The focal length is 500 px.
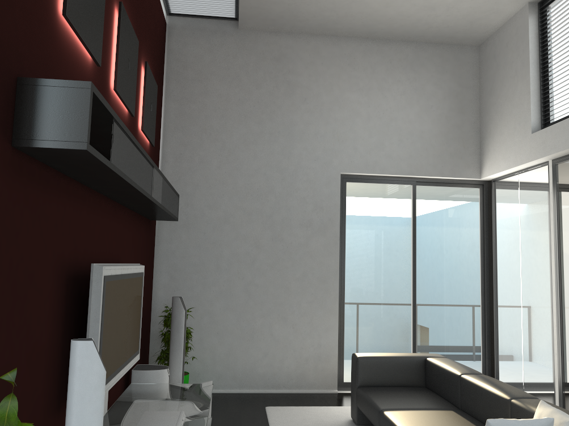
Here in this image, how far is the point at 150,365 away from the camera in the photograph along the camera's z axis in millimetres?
4798

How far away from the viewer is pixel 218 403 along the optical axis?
5490 millimetres

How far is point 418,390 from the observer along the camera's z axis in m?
4.68

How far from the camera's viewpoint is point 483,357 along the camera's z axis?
21.1ft

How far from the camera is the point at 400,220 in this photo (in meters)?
6.48

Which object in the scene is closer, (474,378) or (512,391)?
(512,391)

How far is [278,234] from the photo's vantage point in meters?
6.20

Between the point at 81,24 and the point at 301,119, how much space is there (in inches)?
150

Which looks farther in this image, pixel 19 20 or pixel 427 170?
pixel 427 170

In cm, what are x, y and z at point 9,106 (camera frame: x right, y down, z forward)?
(-113, -44, 208)

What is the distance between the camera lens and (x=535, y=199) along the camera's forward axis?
18.4 feet

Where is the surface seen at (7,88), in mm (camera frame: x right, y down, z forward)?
(-1127, -508, 2044)

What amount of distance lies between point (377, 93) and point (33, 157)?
4.99 meters

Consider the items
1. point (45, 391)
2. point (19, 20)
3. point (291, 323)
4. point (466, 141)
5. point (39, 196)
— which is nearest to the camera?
point (19, 20)

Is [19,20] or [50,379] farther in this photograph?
[50,379]

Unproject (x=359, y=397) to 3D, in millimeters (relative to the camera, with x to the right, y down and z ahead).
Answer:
(694, 1697, 4623)

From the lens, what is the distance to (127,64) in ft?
13.0

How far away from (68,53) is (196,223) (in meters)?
3.49

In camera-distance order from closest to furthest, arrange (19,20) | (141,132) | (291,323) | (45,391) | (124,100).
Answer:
(19,20)
(45,391)
(124,100)
(141,132)
(291,323)

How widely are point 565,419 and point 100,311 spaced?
2.64 metres

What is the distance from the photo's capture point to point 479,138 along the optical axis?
6595 millimetres

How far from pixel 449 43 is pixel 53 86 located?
19.0ft

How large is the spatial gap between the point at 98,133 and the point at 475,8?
4714 millimetres
